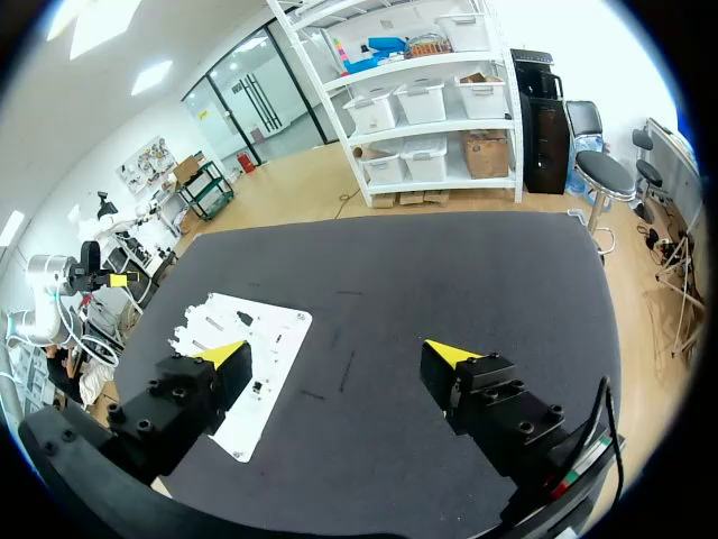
The z-distance from the camera to the board at (282, 338) is 343 millimeters.
Point (426, 139) has a depth from the camera of 1299 millimeters.
The range from the camera to point (248, 92) is 2521 millimeters.
The photo places point (302, 154) at a depth of 3057 millimeters.
The distance from point (430, 434) to the board at (282, 338) is 249 millimeters.
